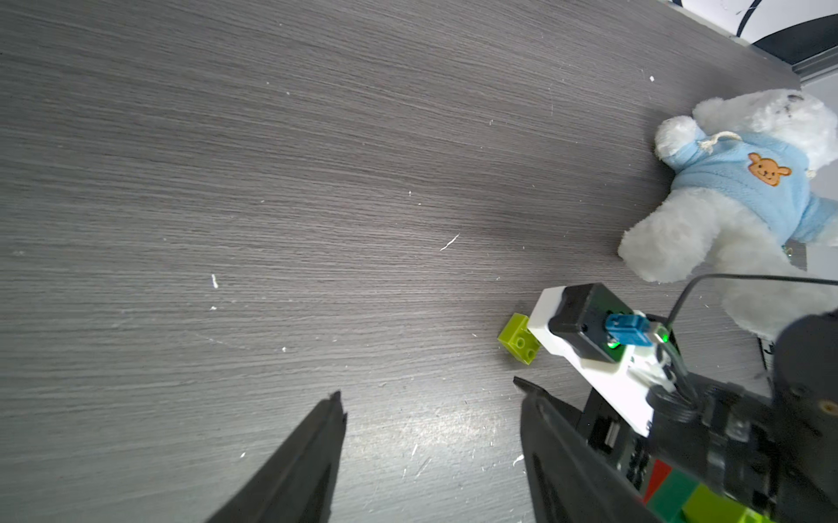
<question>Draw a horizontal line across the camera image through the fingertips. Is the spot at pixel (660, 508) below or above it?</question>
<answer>below</answer>
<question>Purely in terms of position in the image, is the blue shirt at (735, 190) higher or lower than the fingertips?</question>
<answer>higher</answer>
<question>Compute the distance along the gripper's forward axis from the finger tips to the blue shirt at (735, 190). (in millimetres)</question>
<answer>238 mm</answer>
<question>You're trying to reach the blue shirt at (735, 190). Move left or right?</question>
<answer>right</answer>
